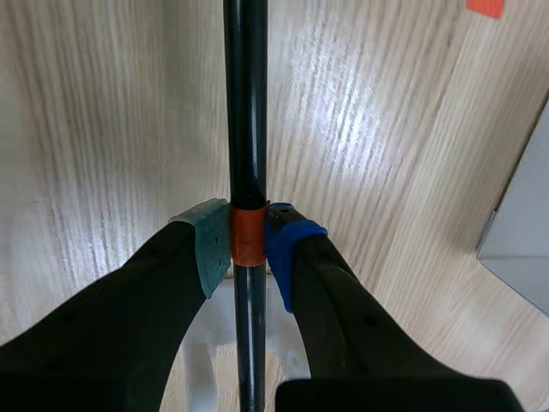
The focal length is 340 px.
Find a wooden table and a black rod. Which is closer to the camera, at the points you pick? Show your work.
Wooden table: pixel (111, 129), depth ≈ 12.1 cm
Black rod: pixel (246, 103), depth ≈ 9.0 cm
Compare the depths: 9.0 < 12.1
Closer to the camera: black rod
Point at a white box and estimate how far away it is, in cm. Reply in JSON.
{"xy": [523, 257], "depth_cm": 18.9}
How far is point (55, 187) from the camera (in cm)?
12.5
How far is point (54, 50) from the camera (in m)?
0.105
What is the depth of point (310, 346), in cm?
8.1
